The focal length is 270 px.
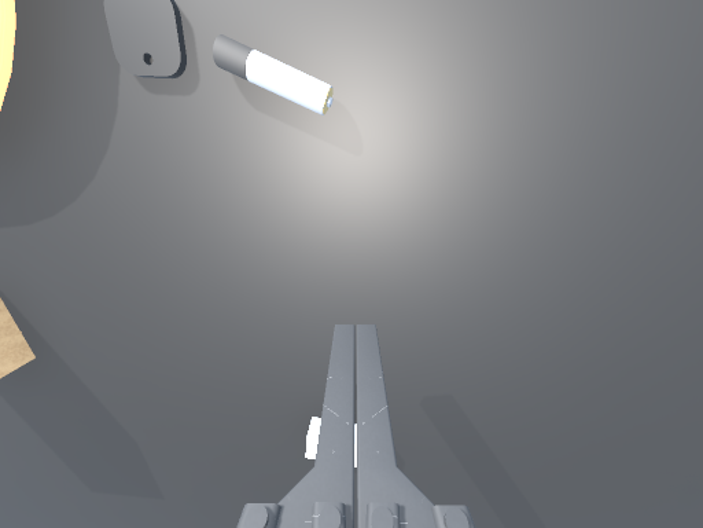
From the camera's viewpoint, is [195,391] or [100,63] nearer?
[100,63]

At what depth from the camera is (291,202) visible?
4.98 inches

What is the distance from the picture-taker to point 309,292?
14.3cm

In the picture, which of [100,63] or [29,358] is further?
[29,358]

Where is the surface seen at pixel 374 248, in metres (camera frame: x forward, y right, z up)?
(0.130, 0.011, 0.008)

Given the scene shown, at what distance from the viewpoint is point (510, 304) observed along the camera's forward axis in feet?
0.44

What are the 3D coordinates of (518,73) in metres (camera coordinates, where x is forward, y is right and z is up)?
(0.100, 0.061, 0.070)

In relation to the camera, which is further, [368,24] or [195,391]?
[195,391]

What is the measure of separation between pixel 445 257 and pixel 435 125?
5.7 cm

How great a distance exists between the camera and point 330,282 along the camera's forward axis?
0.14m

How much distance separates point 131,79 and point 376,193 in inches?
4.47

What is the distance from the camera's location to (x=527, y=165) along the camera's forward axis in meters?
0.11

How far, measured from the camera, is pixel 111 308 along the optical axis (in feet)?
0.53

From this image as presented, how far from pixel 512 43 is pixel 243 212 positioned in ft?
0.41

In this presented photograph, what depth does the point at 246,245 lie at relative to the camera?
13.7 centimetres

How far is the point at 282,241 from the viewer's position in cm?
13.4

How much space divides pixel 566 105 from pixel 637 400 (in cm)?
15.8
